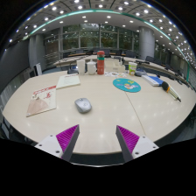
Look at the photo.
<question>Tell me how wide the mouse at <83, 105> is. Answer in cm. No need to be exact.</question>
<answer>6 cm</answer>
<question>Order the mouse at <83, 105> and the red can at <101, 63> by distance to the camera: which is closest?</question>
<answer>The mouse</answer>
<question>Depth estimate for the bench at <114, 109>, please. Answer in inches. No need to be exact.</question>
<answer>13 in</answer>
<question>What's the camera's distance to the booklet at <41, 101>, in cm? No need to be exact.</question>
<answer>37 cm</answer>
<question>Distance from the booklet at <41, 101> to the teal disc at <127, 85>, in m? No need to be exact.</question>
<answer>0.59 m</answer>
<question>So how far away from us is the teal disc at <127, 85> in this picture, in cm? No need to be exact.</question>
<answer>53 cm</answer>
